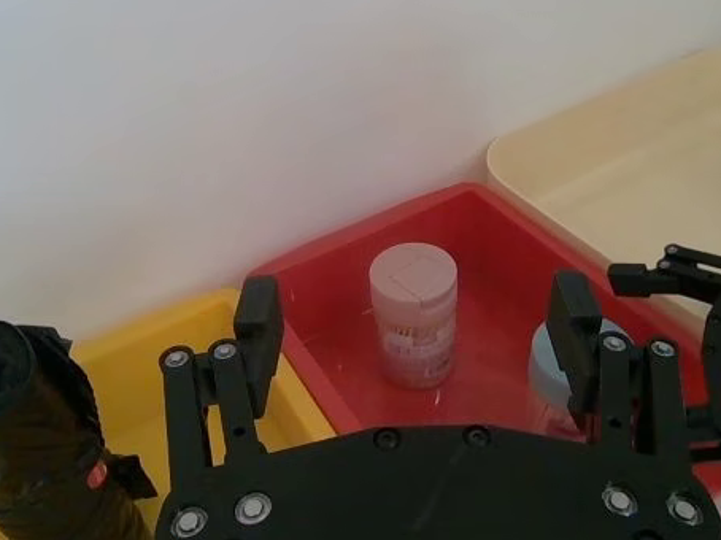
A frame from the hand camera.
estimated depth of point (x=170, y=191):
0.34 m
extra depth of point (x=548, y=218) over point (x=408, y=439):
0.28 m
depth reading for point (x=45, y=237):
0.32 m
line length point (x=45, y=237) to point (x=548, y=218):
0.29 m
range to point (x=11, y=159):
0.29 m
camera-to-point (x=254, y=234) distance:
0.39 m
